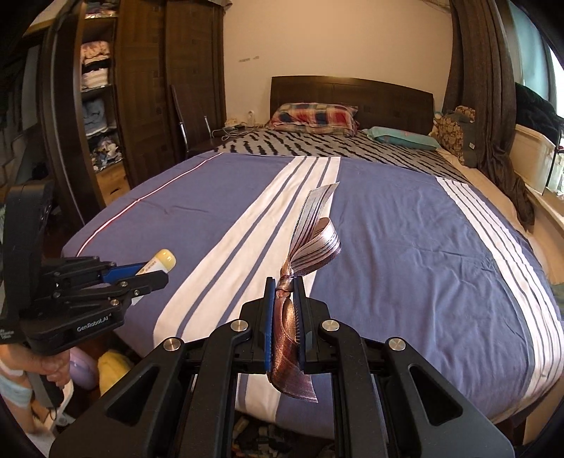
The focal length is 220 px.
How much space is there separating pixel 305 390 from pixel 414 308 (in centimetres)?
25.4

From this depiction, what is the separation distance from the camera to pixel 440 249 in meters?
0.382

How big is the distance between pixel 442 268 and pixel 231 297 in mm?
388

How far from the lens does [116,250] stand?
0.397 metres

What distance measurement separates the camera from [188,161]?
0.921m

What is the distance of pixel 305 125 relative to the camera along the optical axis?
1.456 metres

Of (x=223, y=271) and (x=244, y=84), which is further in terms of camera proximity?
(x=244, y=84)

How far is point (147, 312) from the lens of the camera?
0.915 feet

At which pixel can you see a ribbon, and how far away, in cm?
(309,232), 13.3 cm

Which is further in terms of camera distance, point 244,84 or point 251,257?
point 244,84

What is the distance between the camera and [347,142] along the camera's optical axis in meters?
1.216

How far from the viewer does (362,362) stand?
54mm

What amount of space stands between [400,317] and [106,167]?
5.485 feet

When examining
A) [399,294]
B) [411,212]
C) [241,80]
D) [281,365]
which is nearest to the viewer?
[281,365]

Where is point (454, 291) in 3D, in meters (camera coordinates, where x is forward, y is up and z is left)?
(0.281, -0.103, -0.302)

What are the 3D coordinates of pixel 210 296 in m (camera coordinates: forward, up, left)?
(0.305, -0.097, 0.107)

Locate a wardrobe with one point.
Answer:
(105, 105)

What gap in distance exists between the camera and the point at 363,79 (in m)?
1.422

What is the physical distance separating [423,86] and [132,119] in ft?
7.640
